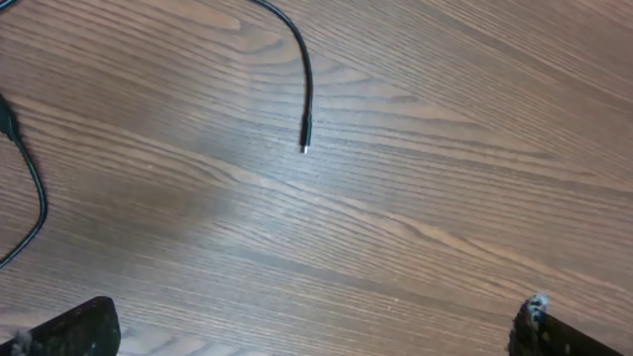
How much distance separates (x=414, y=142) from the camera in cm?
41.2

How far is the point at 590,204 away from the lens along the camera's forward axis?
48.4 cm

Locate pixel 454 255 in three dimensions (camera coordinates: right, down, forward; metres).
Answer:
(0.149, 0.084, 0.435)

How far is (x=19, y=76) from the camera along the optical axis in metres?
0.31

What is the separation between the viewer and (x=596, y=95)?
0.47m

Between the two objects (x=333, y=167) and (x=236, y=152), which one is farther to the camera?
(x=333, y=167)

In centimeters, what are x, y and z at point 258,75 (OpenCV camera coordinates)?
(-5.3, -9.2, 36.5)

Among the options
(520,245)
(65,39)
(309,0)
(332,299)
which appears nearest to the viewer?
(65,39)

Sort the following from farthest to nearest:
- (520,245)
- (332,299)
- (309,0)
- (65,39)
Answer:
(520,245), (332,299), (309,0), (65,39)

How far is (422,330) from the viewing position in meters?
0.43

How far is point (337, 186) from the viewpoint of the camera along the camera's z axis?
15.46 inches

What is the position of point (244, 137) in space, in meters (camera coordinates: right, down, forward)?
(-0.065, -0.036, 0.365)

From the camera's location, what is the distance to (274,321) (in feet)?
1.26

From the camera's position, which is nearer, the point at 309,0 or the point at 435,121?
the point at 309,0

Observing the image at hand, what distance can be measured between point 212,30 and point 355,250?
0.24m

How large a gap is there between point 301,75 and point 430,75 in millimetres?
136

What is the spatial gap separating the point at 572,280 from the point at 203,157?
0.45 m

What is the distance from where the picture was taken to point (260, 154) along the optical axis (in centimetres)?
37.0

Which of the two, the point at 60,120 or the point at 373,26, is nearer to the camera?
the point at 60,120

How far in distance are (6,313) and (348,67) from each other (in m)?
0.36

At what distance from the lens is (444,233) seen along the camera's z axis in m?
0.43

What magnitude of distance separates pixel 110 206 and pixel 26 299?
0.322 ft

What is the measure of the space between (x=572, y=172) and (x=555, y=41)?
0.15 m
